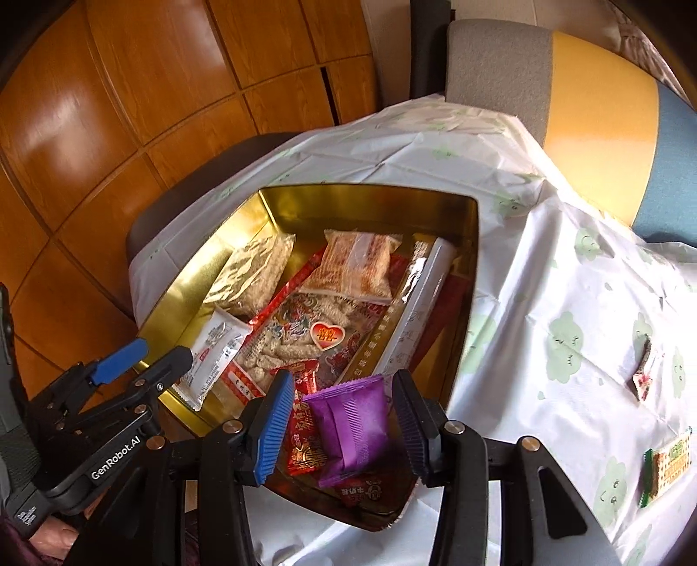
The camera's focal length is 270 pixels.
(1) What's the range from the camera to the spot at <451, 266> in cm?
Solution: 21.7
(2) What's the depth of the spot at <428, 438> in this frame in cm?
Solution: 7.1
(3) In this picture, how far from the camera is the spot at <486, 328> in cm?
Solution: 19.8
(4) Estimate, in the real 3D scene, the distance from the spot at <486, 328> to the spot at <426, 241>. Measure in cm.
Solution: 9.1
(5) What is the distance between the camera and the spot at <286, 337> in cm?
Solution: 21.2
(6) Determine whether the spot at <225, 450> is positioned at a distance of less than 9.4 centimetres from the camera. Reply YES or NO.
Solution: YES
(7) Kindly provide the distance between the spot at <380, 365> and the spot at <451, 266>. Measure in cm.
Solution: 10.8
